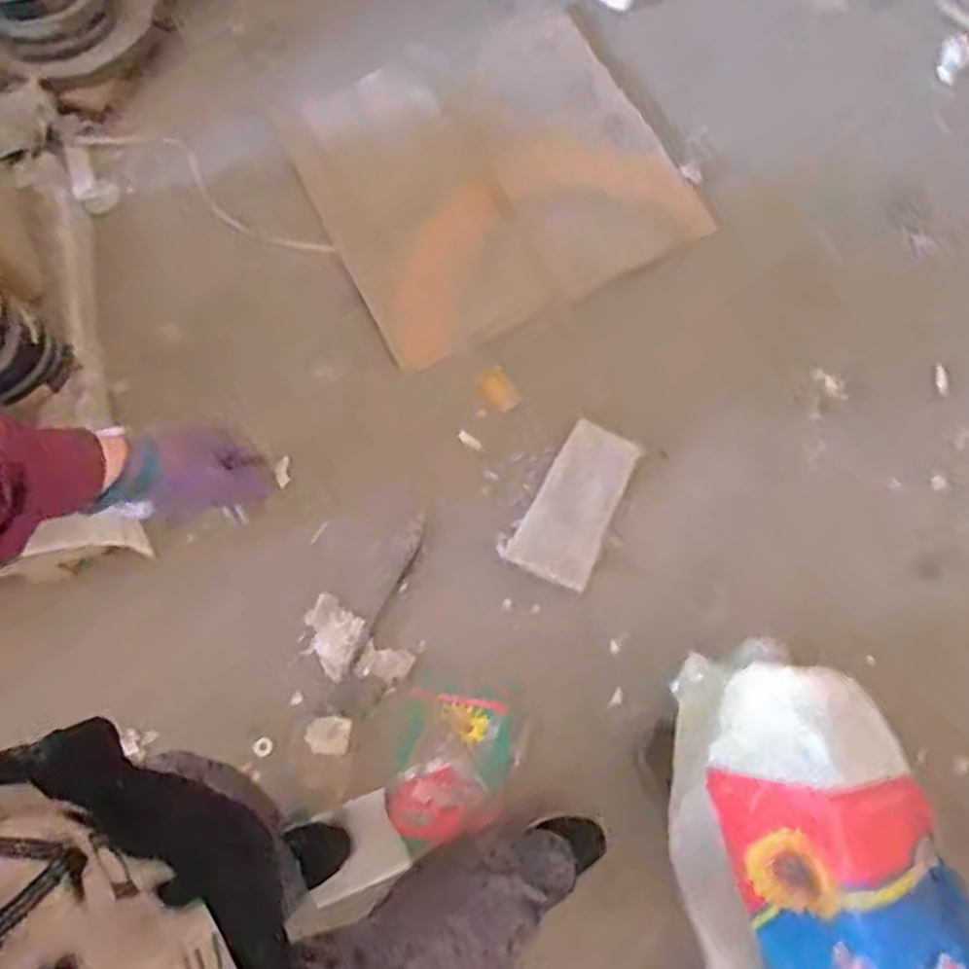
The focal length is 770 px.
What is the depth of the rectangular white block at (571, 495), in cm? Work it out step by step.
Edges: (608, 430), (537, 577)
True size ~ 29.5 cm
Apparent size = sqrt((608 - 537)**2 + (577 - 430)**2) = 163 px
Distance = focal length * true size / apparent size = 770 * 29.5 / 163 = 139.4 cm
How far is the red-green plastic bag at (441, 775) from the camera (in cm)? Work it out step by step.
Edges: (465, 695), (414, 861)
True size ~ 28.2 cm
Apparent size = sqrt((465 - 414)**2 + (861 - 695)**2) = 174 px
Distance = focal length * true size / apparent size = 770 * 28.2 / 174 = 124.8 cm
